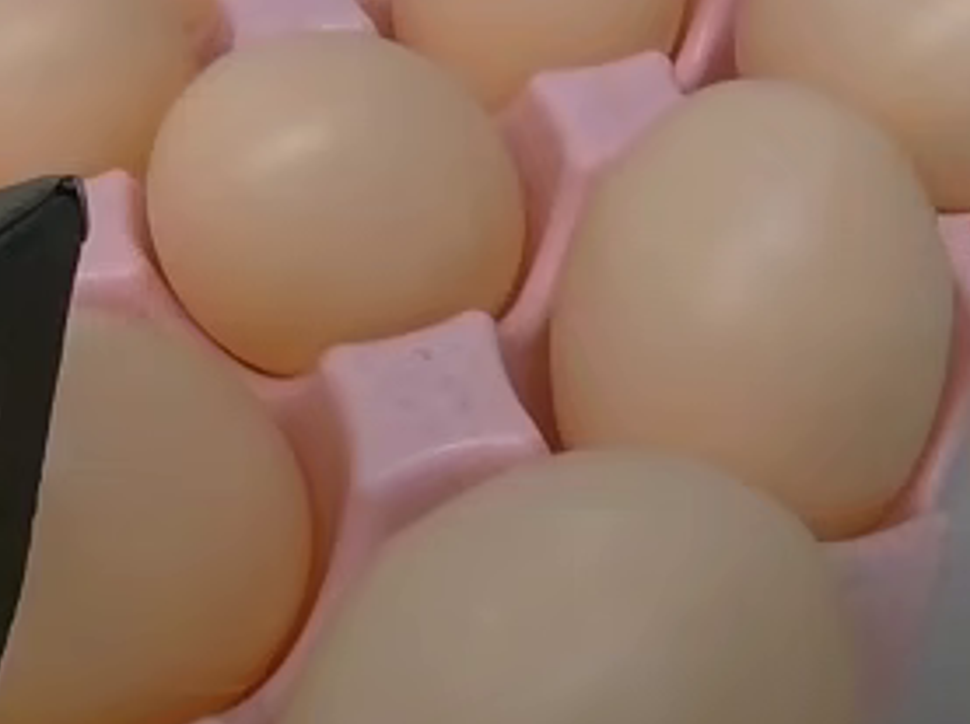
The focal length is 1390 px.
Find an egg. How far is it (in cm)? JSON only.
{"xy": [583, 694], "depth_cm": 9.5}
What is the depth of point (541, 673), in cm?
9.6
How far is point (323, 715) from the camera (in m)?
0.100
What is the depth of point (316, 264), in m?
0.135
